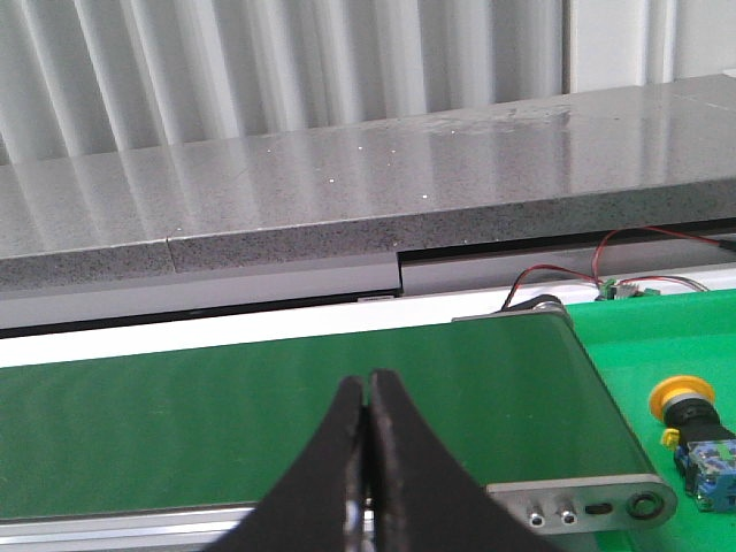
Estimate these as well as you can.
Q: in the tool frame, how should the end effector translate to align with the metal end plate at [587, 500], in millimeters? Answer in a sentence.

Adjust 94 mm right and 115 mm down.

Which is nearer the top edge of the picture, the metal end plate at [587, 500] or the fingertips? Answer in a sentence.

The fingertips are closer to the top edge than the metal end plate at [587, 500].

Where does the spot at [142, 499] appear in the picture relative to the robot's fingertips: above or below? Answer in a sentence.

In the picture, the spot at [142, 499] is below the robot's fingertips.

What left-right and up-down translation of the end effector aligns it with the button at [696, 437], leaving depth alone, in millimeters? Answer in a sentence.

Move 183 mm right and 134 mm down to align with the button at [696, 437].

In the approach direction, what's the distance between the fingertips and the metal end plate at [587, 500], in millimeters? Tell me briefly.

About 101 mm.

